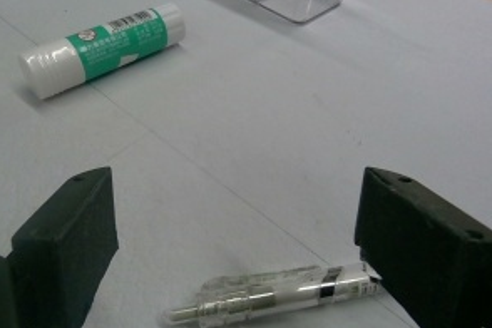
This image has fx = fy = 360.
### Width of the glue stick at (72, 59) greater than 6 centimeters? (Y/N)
N

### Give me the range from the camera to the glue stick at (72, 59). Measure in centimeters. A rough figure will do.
19 centimeters

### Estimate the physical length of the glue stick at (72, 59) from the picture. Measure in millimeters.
96 millimeters

